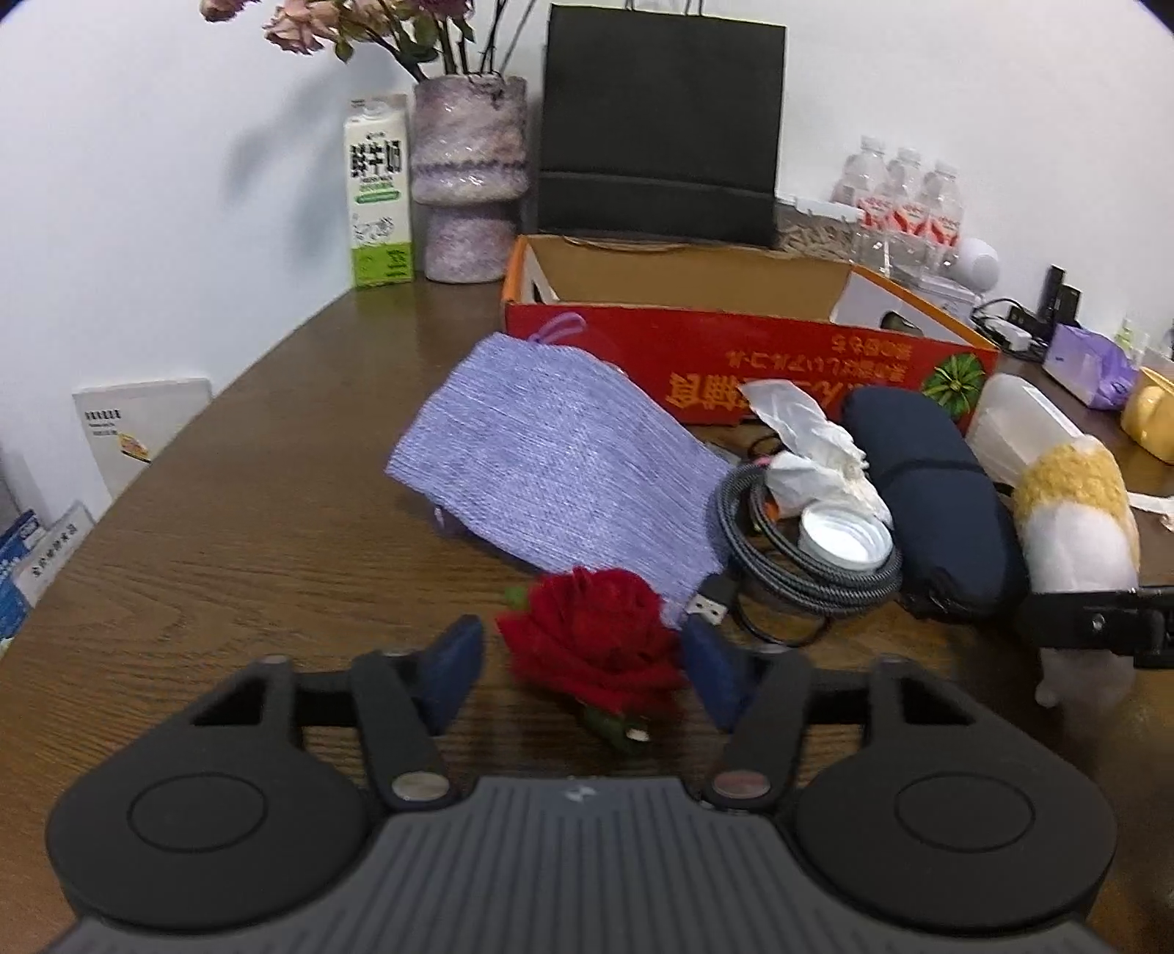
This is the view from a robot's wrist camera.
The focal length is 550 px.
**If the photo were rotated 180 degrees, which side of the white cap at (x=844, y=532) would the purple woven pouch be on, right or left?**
right

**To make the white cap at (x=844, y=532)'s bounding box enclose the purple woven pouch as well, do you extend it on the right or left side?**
left

